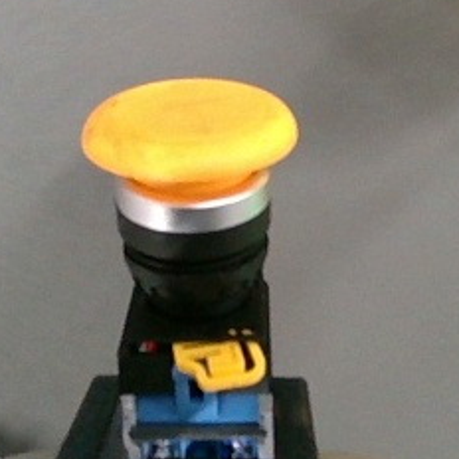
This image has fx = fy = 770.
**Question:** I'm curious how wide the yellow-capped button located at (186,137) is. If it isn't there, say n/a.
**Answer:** 3.8 centimetres

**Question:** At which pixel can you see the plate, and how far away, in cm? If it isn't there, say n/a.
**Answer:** n/a

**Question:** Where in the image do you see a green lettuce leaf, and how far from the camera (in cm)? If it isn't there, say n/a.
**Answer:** n/a

